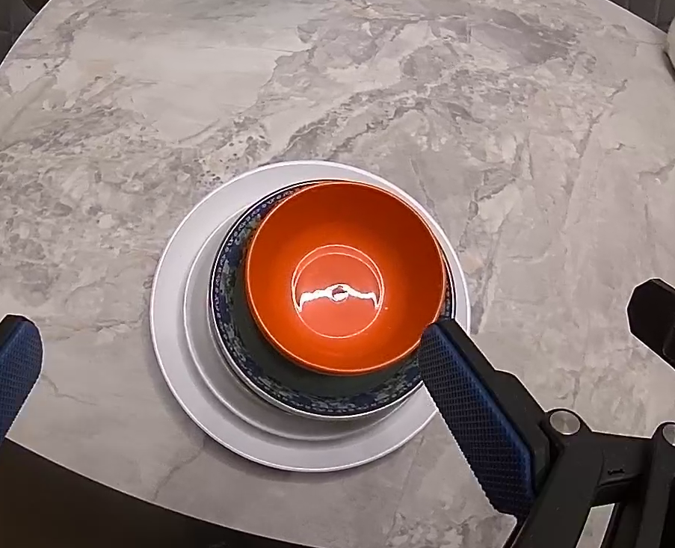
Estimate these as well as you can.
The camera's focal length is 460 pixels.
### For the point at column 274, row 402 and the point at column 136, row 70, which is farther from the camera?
The point at column 136, row 70

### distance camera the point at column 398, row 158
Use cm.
39.0 cm

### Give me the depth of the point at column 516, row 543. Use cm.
5.7 cm

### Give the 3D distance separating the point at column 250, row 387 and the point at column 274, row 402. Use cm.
1.6 cm

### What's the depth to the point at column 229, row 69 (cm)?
39.1 cm

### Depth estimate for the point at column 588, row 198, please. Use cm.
42.4 cm

